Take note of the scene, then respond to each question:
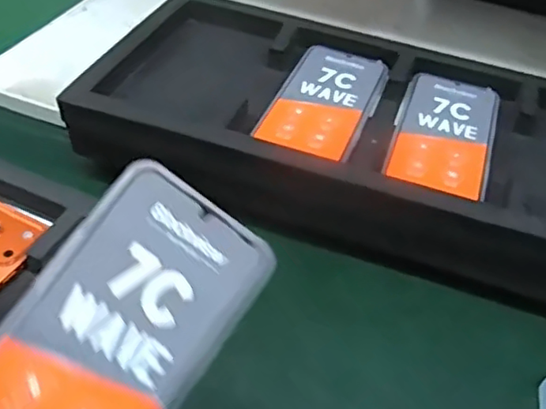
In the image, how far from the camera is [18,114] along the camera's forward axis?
1.927ft

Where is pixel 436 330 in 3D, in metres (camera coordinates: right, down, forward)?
(0.121, 0.093, 0.442)

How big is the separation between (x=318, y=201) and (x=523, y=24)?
1.709 feet

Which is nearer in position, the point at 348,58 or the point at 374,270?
the point at 374,270

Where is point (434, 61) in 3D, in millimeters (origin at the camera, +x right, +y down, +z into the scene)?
(150, -132, 565)

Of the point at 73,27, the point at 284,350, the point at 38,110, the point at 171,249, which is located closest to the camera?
the point at 171,249

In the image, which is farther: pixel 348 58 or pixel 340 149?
pixel 348 58

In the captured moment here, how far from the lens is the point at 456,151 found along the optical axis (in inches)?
19.04

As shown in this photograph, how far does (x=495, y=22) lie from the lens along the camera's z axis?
0.820 meters

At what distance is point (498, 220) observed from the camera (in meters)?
0.415

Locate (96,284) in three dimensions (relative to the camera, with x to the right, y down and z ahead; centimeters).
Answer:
(-7.9, 3.6, 27.3)

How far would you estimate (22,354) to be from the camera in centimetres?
26.0

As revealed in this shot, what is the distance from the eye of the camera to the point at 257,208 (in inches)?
19.05

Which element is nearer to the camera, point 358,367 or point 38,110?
point 358,367

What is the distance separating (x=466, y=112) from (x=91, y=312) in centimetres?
37.4

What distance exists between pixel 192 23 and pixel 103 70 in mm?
149

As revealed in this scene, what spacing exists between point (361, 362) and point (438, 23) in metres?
0.579

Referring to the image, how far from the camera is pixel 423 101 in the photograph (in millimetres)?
528

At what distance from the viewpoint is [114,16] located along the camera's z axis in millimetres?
739

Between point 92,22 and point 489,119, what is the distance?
0.468m

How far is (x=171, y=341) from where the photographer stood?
10.62 inches

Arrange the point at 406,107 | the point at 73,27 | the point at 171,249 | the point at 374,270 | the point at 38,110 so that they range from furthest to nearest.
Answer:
1. the point at 73,27
2. the point at 38,110
3. the point at 406,107
4. the point at 374,270
5. the point at 171,249

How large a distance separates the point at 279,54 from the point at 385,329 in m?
0.280
